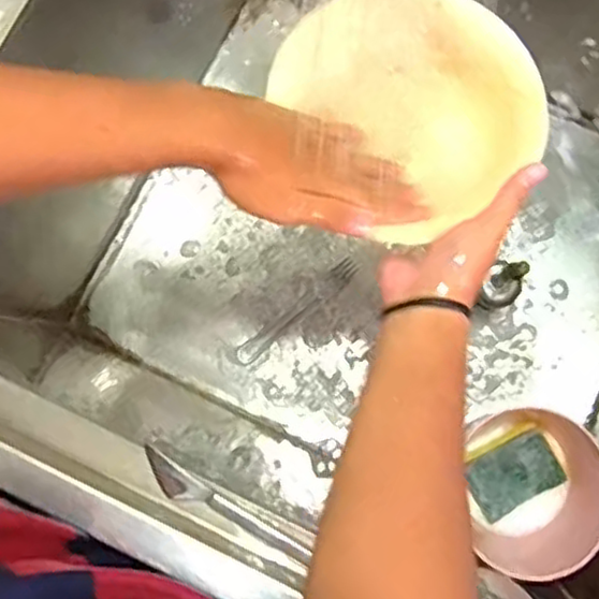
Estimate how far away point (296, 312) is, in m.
0.87
